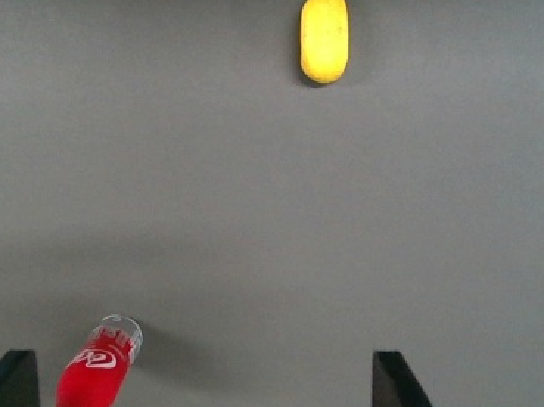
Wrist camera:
<question>Give the depth of point (180, 6) relative to the camera.
a: 2.256 m b: 1.110 m c: 4.585 m d: 0.546 m</question>
<answer>d</answer>
<question>Compute the depth of point (484, 366) in camera coordinates.
a: 0.073 m b: 0.308 m c: 0.149 m d: 0.635 m</question>
<answer>d</answer>
<question>Distance of point (313, 227) from the lens?
a: 2.298 m b: 1.169 m c: 4.517 m d: 0.595 m</question>
<answer>d</answer>
<question>How far is point (444, 239) from where the picture was taken?
a: 0.262 m b: 0.602 m c: 0.913 m d: 0.398 m</question>
<answer>b</answer>
<question>Tell me how far into the scene point (438, 196) sits, measured from the camera.
a: 0.408 m b: 0.592 m</question>
<answer>b</answer>
